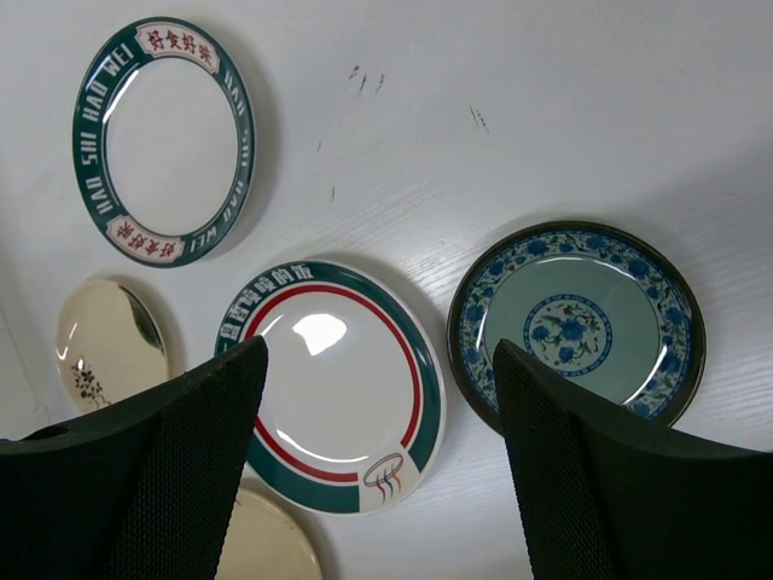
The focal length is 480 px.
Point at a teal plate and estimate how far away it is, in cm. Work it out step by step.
Position in the image: (577, 293)
Endpoints: (448, 331), (702, 318)
Apparent size = √((702 − 448)² + (331 − 318)²) = 254 px
True size ≈ 14.8 cm
Distance from the camera = focal length × true size ÷ apparent size = 480 × 14.8 ÷ 254 = 28.0 cm
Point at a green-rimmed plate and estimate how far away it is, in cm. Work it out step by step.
Position in the image: (350, 422)
Endpoints: (298, 262), (372, 511)
Apparent size = √((372 − 298)² + (511 − 262)²) = 260 px
True size ≈ 19.4 cm
Distance from the camera = focal length × true size ÷ apparent size = 480 × 19.4 ÷ 260 = 35.8 cm
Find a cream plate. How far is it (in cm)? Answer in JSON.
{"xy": [111, 355], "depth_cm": 46.2}
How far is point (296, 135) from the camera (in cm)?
36.0
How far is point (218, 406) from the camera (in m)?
0.111
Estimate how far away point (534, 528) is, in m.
0.103
